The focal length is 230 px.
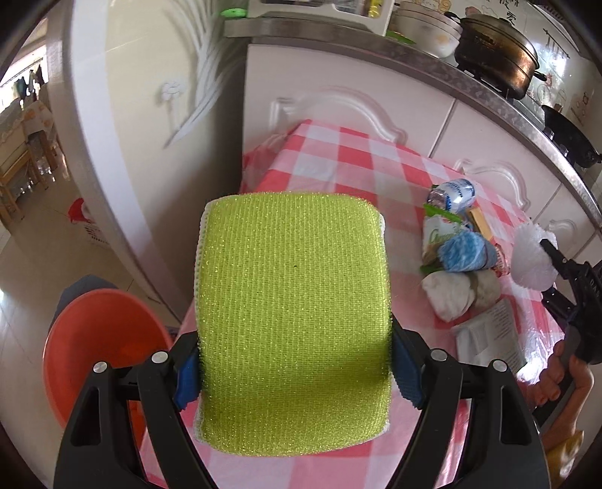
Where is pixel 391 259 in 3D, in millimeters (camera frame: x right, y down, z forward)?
(90, 11, 221)

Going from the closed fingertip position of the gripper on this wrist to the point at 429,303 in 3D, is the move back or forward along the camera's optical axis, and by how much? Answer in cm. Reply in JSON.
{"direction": "forward", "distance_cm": 6.5}

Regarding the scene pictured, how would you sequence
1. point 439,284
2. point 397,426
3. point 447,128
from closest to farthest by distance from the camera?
1. point 397,426
2. point 439,284
3. point 447,128

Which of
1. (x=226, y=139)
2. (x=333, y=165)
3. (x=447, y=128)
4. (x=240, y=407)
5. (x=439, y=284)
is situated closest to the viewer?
(x=240, y=407)

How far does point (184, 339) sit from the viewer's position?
8.1 cm

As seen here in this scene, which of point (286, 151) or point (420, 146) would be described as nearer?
point (286, 151)

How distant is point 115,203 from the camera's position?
235mm

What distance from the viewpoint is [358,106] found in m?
0.367

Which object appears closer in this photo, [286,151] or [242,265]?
[242,265]

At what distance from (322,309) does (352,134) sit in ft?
1.294

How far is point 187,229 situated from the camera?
20.89 inches

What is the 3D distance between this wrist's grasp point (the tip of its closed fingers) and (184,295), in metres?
0.528

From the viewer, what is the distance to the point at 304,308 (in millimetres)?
83

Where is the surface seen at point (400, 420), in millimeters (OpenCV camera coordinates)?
(75, 132, 129)

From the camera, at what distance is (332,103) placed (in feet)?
1.221

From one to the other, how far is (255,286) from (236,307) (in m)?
0.011

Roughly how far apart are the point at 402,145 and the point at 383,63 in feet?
0.562

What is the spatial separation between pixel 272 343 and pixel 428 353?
59mm

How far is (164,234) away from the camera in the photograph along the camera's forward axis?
0.432m

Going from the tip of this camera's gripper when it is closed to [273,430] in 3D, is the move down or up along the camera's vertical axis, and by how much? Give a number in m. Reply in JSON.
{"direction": "down", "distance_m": 0.035}

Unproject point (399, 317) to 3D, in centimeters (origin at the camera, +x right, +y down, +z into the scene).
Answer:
(8.5, 6.0, 18.4)

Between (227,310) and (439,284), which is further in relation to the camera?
(439,284)

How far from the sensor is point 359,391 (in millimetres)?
78

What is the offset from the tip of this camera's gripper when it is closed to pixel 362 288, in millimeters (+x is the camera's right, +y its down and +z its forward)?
(24, -19, -43)

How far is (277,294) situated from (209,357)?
0.117 feet

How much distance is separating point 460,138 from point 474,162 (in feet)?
0.218

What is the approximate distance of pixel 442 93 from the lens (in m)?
0.294
